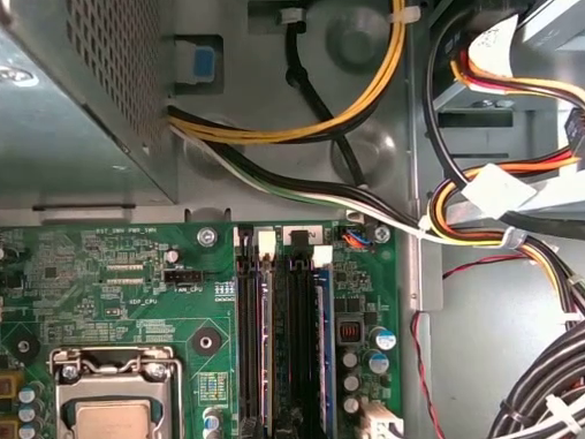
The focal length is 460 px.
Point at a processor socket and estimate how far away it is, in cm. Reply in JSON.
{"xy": [109, 436], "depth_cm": 18.1}
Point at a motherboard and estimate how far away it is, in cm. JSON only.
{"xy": [105, 287], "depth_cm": 18.8}
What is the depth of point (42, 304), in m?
0.187
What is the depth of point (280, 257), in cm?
17.5
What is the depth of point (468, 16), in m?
0.135
